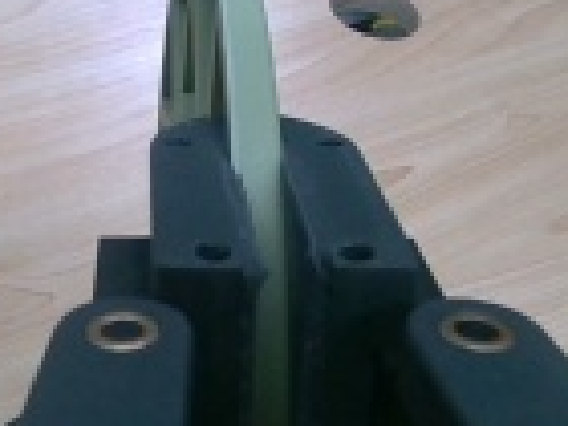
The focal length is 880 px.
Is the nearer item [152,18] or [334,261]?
[334,261]

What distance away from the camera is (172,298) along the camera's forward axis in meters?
0.079

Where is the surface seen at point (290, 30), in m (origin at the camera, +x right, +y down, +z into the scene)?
(0.002, -0.095, 0.455)

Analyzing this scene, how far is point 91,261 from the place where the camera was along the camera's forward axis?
330 millimetres

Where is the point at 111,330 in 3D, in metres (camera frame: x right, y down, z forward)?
(-0.015, 0.010, 0.073)

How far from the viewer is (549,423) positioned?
0.066 metres

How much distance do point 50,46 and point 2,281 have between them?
0.465 feet

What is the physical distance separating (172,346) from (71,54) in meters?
0.360

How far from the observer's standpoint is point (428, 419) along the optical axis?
7.2 cm

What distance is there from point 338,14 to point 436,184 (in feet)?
0.410

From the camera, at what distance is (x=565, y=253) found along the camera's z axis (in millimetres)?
386

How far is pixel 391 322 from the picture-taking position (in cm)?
8.3

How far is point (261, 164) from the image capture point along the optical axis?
98mm

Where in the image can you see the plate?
(225,38)

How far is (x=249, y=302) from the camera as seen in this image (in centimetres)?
8.0

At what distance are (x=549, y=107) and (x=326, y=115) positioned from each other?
0.383 ft

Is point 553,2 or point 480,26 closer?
point 480,26

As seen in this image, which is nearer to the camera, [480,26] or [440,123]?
[440,123]
